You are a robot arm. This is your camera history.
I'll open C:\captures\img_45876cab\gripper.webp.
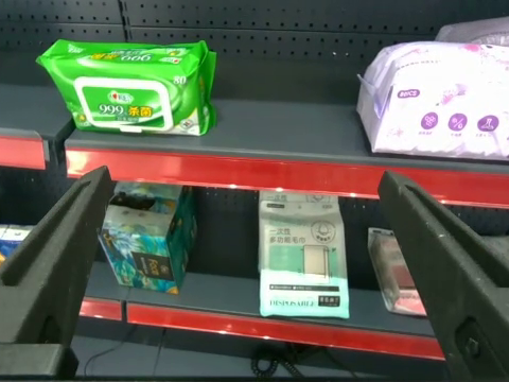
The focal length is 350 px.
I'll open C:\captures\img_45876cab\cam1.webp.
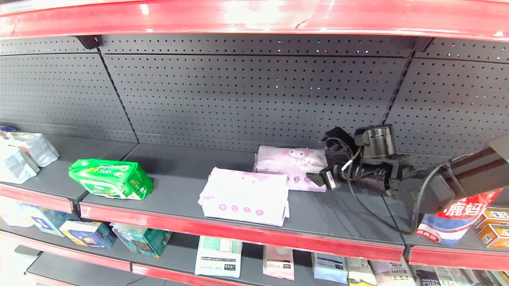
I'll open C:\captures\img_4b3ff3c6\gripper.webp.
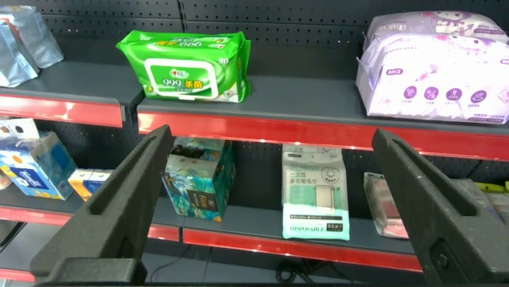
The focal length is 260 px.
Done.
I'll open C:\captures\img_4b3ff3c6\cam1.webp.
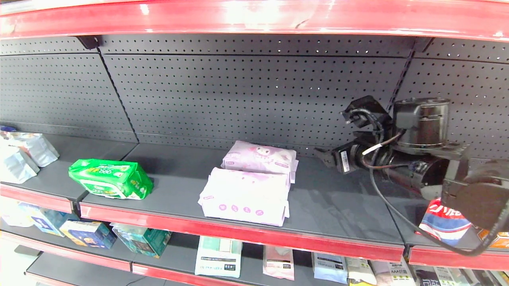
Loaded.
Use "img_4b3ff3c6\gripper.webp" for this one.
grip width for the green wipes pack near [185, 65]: 107 millimetres
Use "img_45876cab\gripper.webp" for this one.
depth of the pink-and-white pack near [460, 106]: 371 millimetres
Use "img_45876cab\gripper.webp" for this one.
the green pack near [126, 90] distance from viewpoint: 401 millimetres
